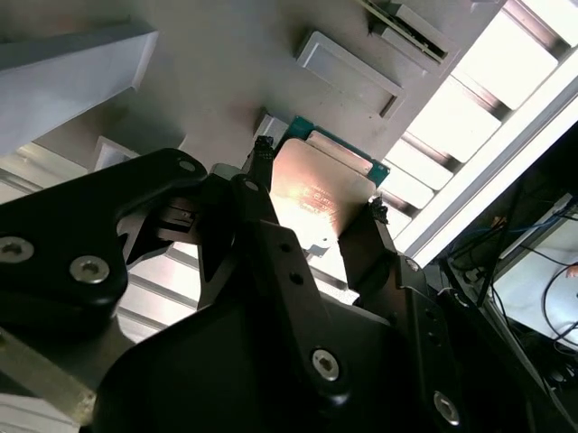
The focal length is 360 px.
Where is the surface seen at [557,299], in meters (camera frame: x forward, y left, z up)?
(1.269, -0.968, -0.305)

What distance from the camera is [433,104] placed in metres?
0.205

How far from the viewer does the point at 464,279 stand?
1353mm

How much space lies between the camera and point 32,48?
10.4cm

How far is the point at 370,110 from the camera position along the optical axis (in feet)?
0.651

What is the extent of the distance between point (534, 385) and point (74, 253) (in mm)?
106

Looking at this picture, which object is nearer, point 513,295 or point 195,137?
point 195,137

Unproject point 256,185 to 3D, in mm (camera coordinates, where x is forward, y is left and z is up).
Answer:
(113, 10, 9)

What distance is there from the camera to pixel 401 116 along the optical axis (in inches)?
7.95

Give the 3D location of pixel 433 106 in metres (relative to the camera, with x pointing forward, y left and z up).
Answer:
(0.206, -0.084, 0.062)

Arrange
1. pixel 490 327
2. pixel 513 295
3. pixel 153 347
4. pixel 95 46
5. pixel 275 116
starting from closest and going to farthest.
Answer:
pixel 153 347
pixel 490 327
pixel 95 46
pixel 275 116
pixel 513 295

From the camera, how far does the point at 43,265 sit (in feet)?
0.199

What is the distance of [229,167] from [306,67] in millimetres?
85

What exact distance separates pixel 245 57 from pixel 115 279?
154mm

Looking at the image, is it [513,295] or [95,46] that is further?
[513,295]

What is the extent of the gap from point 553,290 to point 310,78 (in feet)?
4.709

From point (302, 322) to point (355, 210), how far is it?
87 mm

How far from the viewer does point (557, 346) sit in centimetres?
145.4

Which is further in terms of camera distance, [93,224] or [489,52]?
[489,52]

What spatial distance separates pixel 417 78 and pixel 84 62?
156 mm

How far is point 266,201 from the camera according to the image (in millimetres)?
107

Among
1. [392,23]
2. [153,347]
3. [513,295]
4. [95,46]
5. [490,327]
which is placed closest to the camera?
[153,347]

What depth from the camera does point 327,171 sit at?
139 mm
